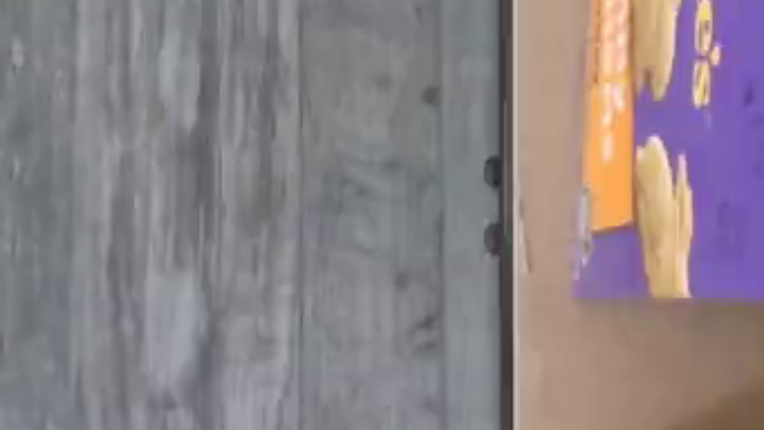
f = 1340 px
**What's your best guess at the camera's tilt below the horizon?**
87 degrees

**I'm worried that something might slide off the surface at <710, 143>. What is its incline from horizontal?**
86 degrees

